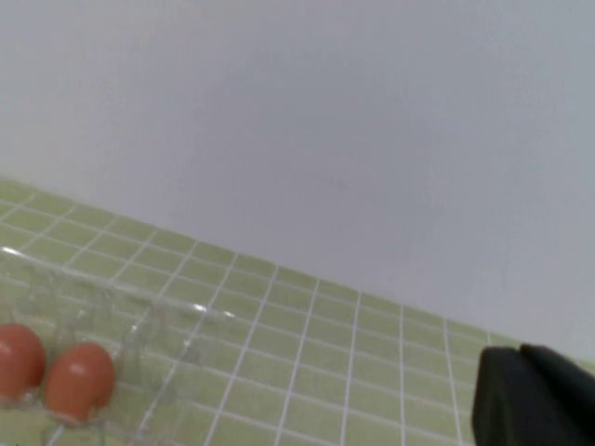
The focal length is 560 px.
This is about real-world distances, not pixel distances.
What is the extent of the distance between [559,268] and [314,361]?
26.8 centimetres

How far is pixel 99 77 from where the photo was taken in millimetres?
572

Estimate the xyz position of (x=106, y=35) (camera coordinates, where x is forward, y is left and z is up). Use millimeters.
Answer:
(551, 179, 190)

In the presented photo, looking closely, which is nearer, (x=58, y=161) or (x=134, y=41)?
(x=134, y=41)

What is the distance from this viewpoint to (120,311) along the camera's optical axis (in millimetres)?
498

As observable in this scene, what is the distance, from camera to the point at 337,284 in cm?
62.2

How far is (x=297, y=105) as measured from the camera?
0.542m

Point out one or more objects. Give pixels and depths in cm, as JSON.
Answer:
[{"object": "eggs", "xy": [79, 381], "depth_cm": 37.2}, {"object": "tray", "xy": [178, 325], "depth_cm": 49.9}]

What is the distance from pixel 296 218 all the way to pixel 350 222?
0.058m

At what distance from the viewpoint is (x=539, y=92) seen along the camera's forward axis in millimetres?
495

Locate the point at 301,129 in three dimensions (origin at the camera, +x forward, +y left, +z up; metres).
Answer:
(0.552, -0.012, 0.099)

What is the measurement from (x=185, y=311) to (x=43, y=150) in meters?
0.263

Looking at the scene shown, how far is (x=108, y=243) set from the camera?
1.909 feet

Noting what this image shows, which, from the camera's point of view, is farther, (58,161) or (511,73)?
(58,161)

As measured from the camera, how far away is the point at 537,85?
493 millimetres

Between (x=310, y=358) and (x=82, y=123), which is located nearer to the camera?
(x=310, y=358)

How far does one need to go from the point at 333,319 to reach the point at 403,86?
0.235 metres

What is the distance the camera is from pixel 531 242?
55.9cm
